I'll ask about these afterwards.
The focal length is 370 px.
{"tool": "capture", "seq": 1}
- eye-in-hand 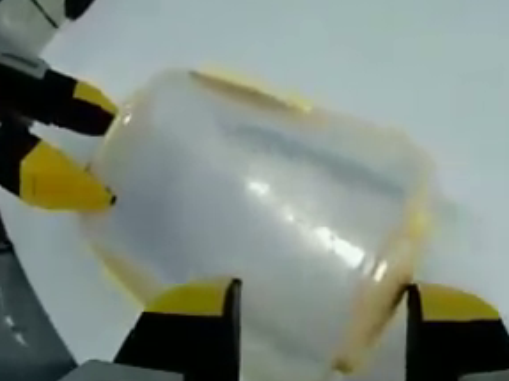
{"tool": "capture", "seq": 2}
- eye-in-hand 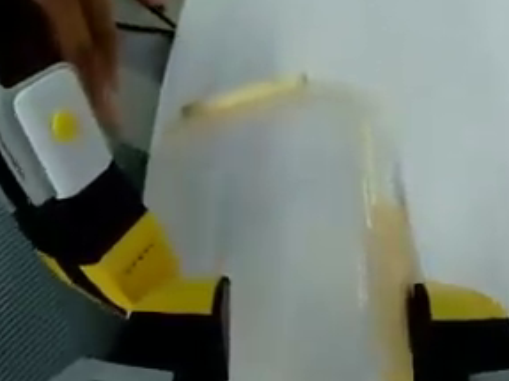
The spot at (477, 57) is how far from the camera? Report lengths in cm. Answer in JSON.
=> {"answer_cm": 18}
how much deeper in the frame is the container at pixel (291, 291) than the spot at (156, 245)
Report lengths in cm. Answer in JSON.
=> {"answer_cm": 9}
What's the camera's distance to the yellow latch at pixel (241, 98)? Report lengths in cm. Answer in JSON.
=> {"answer_cm": 25}
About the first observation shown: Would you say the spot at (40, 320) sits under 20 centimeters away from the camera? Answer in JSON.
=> {"answer": false}
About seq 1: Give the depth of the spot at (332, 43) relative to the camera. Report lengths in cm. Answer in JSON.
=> {"answer_cm": 25}
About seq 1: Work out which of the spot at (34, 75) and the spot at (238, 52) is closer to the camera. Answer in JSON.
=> {"answer": "spot at (34, 75)"}
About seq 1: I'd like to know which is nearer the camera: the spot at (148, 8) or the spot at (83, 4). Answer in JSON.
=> {"answer": "spot at (148, 8)"}
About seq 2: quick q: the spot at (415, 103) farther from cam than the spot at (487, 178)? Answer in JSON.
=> {"answer": true}
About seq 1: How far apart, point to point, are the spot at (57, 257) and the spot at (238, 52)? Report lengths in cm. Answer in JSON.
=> {"answer_cm": 25}
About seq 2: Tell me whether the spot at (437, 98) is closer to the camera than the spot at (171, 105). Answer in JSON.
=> {"answer": true}
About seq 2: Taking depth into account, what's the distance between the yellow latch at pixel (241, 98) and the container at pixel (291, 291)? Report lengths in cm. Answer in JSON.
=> {"answer_cm": 13}
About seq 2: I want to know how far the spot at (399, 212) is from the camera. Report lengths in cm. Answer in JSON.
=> {"answer_cm": 18}
